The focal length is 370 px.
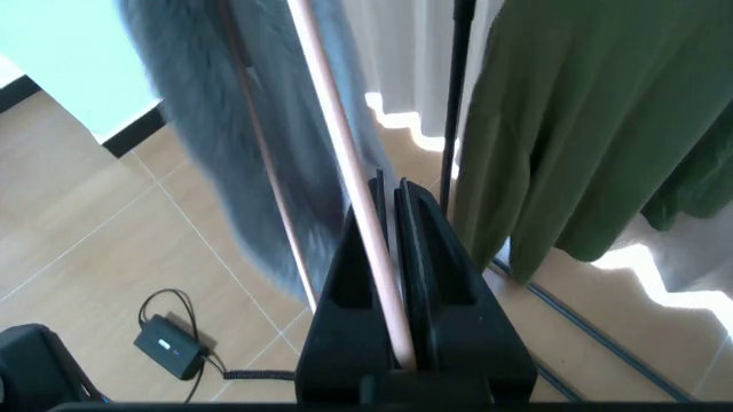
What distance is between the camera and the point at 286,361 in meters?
1.03

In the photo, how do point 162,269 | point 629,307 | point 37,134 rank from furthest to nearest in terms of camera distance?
point 37,134
point 162,269
point 629,307

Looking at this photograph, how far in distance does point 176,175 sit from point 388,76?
2.965ft

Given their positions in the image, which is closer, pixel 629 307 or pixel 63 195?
pixel 629 307

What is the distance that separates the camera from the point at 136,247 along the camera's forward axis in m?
1.32

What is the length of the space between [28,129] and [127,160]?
691 millimetres

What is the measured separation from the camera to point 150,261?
1276 mm

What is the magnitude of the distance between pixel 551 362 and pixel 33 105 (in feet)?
8.07

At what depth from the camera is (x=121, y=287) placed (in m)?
1.25

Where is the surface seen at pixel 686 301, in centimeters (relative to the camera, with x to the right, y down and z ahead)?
(75.4, 22.1, 85.3)

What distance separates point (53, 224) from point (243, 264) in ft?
2.85

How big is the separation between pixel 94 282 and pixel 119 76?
2.644 feet

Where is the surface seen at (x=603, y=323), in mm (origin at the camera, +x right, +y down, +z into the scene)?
(564, 274, 864)

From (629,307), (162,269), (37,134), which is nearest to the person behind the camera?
(629,307)

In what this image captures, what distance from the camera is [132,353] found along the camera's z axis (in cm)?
113.1

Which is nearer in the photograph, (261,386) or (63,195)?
(261,386)

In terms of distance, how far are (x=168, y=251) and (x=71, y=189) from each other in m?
0.62

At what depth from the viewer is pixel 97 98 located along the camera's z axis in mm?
1465

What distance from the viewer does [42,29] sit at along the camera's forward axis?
1.22 m

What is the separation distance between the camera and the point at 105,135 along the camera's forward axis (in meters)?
1.57

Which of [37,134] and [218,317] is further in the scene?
[37,134]

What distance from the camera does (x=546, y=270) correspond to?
936 millimetres

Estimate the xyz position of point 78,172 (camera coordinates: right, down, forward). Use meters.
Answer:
(-1.203, -0.146, 1.557)
